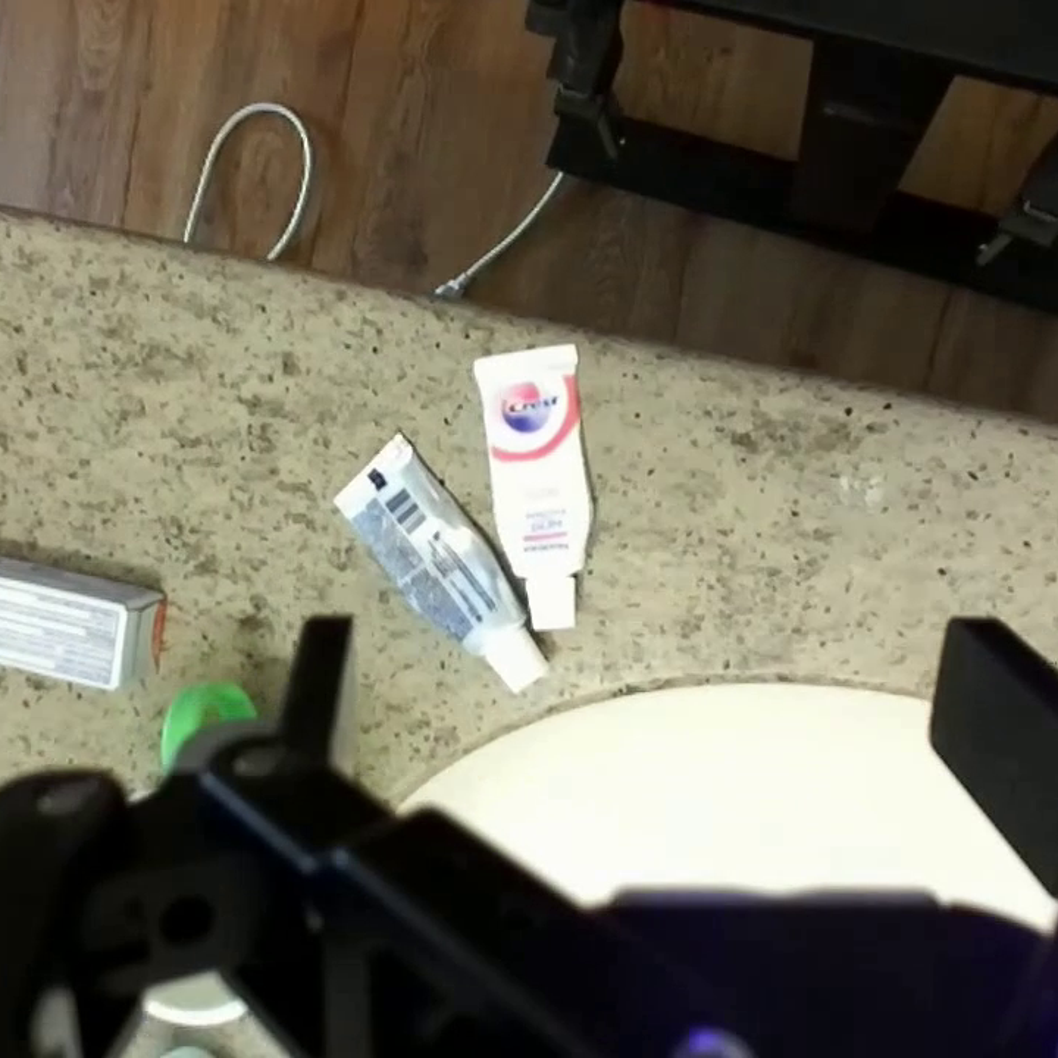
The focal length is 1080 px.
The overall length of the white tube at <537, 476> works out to ten centimetres.
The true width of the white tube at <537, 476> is four centimetres.
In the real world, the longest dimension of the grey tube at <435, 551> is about ten centimetres.
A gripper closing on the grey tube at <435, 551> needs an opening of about four centimetres.
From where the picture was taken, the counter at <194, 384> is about forty-two centimetres away.
